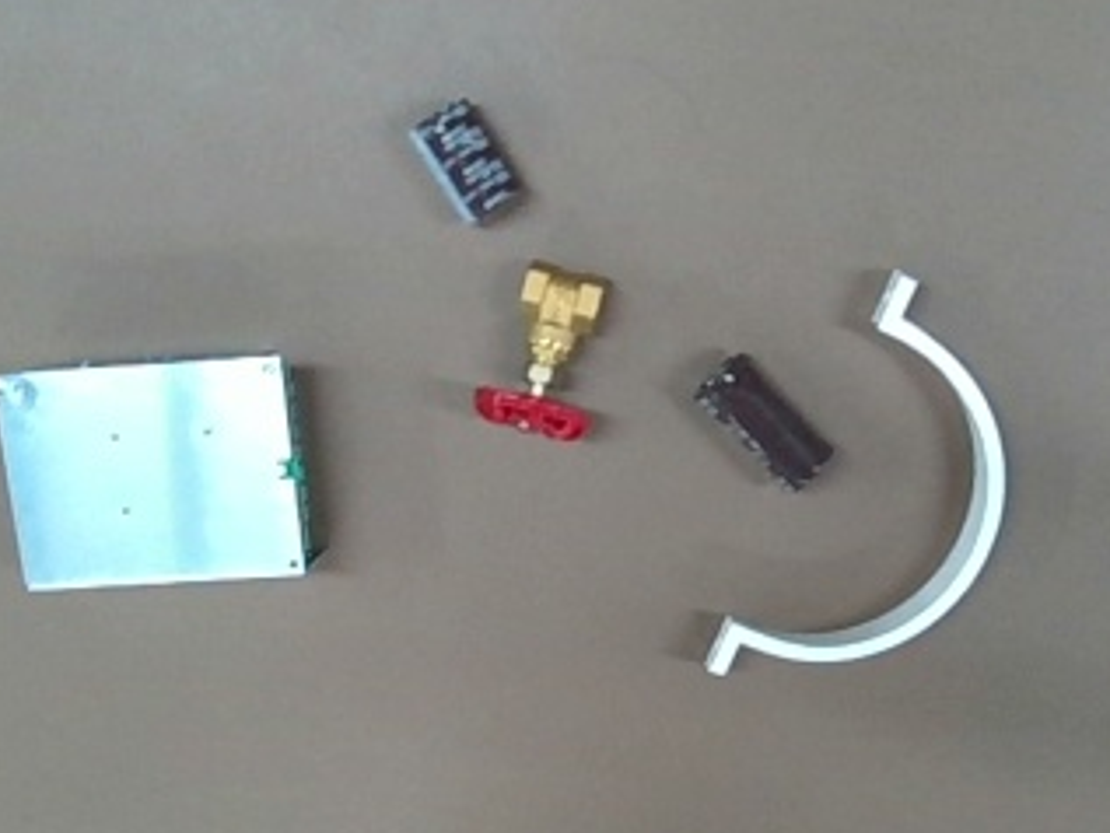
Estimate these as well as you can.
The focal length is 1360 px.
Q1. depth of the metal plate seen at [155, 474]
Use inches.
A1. Approximately 23.5 inches.

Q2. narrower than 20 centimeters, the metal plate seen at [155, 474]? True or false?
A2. True.

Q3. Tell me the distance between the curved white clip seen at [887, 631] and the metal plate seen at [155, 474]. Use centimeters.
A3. Approximately 33.5 centimeters.

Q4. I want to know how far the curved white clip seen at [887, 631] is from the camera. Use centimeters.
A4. Approximately 61.9 centimeters.

